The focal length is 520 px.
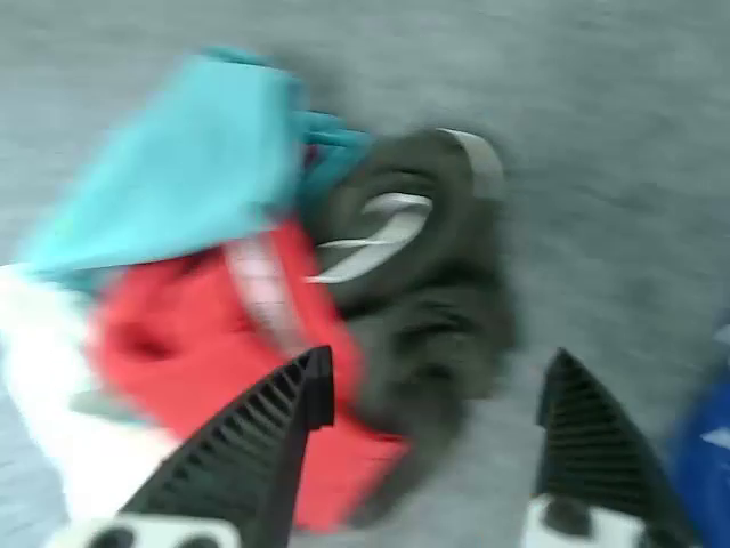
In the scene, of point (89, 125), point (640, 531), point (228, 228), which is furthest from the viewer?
point (89, 125)

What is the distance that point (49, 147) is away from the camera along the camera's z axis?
0.934ft

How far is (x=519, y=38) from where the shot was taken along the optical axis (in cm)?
25.3

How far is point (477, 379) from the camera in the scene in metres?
0.220

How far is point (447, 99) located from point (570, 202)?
0.079m

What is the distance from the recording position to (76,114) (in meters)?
0.282

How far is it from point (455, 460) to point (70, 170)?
257 mm

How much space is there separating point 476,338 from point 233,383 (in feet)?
0.334

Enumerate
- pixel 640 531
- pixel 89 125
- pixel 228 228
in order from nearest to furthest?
pixel 640 531 < pixel 228 228 < pixel 89 125

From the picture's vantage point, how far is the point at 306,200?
0.760 ft

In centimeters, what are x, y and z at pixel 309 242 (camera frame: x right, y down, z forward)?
(-1.9, -1.2, 22.4)

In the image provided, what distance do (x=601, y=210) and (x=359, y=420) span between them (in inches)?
6.11

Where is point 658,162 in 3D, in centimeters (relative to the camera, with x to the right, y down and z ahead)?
(14.6, -5.1, 24.9)

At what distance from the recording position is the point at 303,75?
0.874ft

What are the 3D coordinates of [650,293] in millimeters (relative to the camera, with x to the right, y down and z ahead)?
(145, 12, 253)

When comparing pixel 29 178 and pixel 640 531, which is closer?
pixel 640 531

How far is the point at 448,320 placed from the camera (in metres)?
0.211

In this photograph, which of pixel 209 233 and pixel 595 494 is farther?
pixel 209 233

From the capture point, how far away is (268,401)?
4.31 inches

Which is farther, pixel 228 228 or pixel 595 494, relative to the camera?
pixel 228 228

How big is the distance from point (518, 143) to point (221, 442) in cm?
21.4

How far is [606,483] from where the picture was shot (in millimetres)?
84

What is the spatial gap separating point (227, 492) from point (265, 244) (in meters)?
0.131
